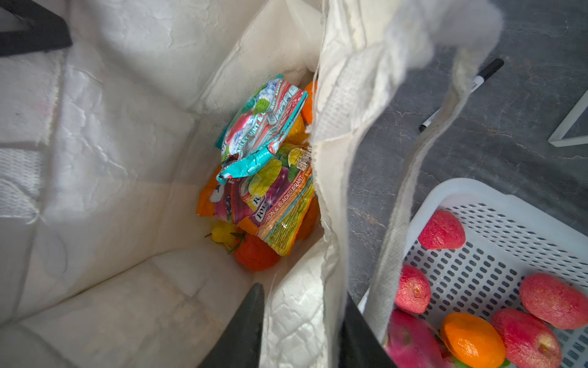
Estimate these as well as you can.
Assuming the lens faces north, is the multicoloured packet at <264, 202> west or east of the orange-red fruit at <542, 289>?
West.

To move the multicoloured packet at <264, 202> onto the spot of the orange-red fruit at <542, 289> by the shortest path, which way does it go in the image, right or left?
Right.

